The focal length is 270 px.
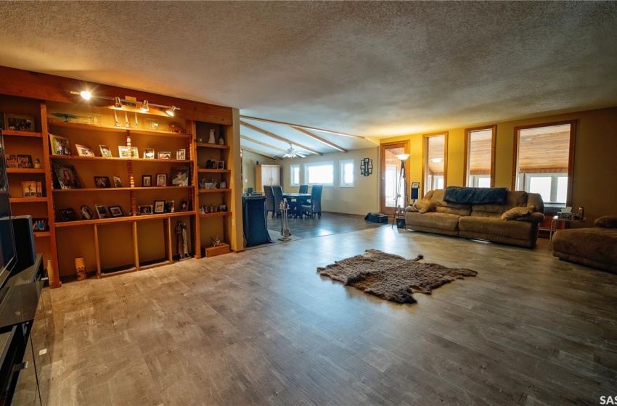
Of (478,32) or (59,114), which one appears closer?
(478,32)

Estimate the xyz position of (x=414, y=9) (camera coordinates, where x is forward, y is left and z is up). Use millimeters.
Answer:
(1831, -714, 1313)

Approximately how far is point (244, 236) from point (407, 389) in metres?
3.62

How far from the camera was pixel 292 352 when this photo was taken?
1.76m

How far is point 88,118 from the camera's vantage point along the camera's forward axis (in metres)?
3.26

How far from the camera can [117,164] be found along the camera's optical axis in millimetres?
3527

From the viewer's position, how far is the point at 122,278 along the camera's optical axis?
10.6ft

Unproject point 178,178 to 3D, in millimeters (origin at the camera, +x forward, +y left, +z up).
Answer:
(3906, 1870, 351)

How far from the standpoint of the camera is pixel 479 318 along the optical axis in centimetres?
216

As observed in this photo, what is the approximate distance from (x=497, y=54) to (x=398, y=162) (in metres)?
5.45

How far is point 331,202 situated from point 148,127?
660cm

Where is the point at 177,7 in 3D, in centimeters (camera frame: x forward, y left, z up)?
(176, 85, 127)

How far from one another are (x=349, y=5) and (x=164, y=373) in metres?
2.56

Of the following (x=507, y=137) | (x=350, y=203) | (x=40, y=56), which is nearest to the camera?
(x=40, y=56)

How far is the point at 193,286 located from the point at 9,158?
7.43 feet

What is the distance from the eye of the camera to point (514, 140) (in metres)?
5.42

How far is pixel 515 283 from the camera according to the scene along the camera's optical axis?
9.43ft

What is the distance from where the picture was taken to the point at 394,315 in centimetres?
224

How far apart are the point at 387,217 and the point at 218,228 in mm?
4574

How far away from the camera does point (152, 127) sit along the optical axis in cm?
367

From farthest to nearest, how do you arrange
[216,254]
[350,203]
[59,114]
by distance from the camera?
[350,203] → [216,254] → [59,114]

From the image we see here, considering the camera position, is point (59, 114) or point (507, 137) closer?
point (59, 114)

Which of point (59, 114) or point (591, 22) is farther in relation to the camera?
point (59, 114)
